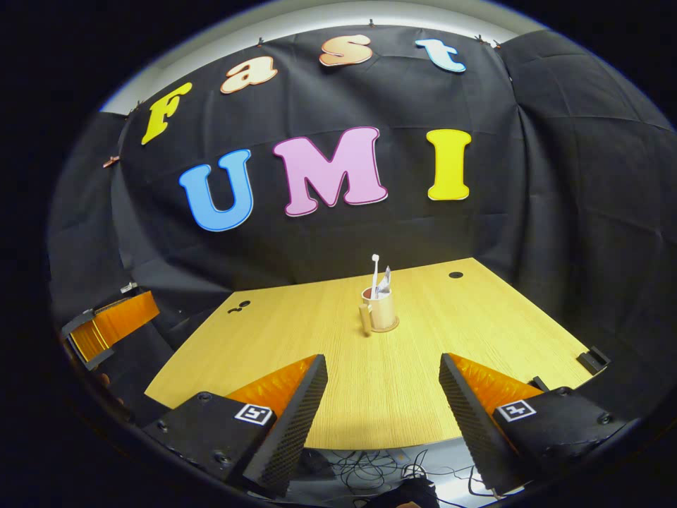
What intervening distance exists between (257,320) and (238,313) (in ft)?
0.44

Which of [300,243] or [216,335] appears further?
[300,243]

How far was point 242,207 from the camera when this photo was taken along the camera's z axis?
0.77m

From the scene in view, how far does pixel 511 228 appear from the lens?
722 millimetres

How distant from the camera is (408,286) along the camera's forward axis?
744 millimetres

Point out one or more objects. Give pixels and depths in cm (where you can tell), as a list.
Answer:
- white toothbrush (374, 281)
- wooden desktop (352, 388): 37.7 cm
- tan cylindrical cup (382, 309): 53.6 cm

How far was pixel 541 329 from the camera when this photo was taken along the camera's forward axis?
333 millimetres

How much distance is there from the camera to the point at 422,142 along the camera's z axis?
2.141 feet

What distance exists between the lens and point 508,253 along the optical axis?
747 millimetres

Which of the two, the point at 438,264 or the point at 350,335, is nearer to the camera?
the point at 350,335

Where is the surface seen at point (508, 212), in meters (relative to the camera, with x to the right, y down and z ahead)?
(0.674, -0.203, 0.712)

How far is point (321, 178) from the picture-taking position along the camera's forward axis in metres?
0.73

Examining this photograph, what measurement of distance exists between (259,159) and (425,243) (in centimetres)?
71.1

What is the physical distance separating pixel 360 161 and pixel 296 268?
533 mm

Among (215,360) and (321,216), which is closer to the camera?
(215,360)

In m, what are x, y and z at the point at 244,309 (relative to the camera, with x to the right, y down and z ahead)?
(-0.386, 0.243, 0.834)

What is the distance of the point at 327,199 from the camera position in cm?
75.8

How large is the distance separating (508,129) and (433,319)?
0.85 m
